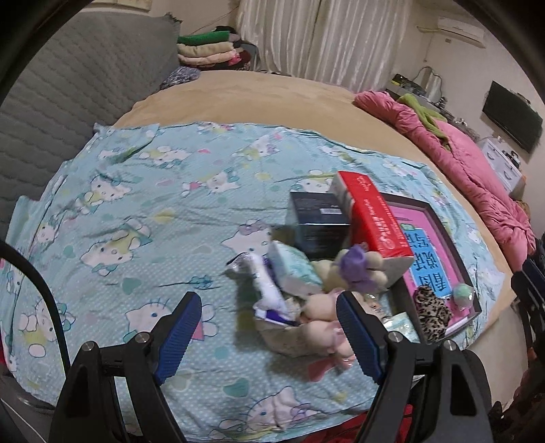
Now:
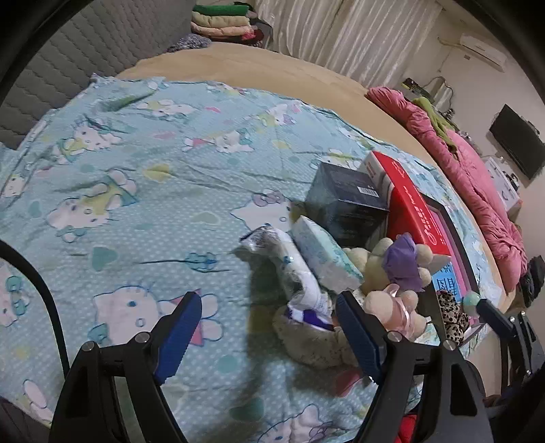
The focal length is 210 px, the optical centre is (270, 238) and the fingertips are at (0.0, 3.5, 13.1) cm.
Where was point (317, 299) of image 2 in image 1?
[276, 301]
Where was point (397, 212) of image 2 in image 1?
[357, 225]
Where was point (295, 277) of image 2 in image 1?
[258, 288]
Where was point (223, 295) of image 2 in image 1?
[217, 305]
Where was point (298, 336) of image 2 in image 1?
[271, 331]
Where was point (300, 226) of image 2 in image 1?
[272, 249]
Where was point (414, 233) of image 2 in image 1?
[371, 241]
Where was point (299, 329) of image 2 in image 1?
[268, 325]
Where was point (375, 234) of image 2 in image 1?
[343, 245]
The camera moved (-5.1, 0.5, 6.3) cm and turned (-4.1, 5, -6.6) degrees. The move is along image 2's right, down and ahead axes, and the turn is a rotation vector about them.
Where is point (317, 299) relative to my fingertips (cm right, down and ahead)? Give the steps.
Same point in image 1: (276, 301)
Lens distortion: small
Without the rotation = (276, 301) rotated by (4.1, -5, 6.6) degrees = (251, 284)
Disparity in x = 251 − 317 = -66 px
Pixels from centre = 251 − 270 = -19 px
Depth = (focal length × move right − pixels from centre × move ahead) / disparity = (210 × (-5.1) − (-19) × 6.3) / (-66) = (-1071 − (-119.7)) / (-66) = -951.3 / (-66) = 14.4 cm
Right of the camera ≈ 3.4 cm
Down from the camera ≈ 4.4 cm
From the fingertips = (right, down, depth) − fingertips = (3.4, 4.4, 14.4) − (0.0, 3.5, 13.1) = (3.4, 0.9, 1.3) cm
Between the fingers? maybe
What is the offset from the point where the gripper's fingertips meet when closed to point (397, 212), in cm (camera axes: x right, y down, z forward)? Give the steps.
Same point in image 1: (357, 225)
Lens distortion: too large to triangulate
Estimated depth ≈ 20.7 cm
Right of the camera ≈ 14.5 cm
Down from the camera ≈ -2.9 cm
From the fingertips = (right, down, depth) − fingertips = (14.5, -2.9, 20.7) − (0.0, 3.5, 13.1) = (14.5, -6.4, 7.6) cm
Between the fingers? no
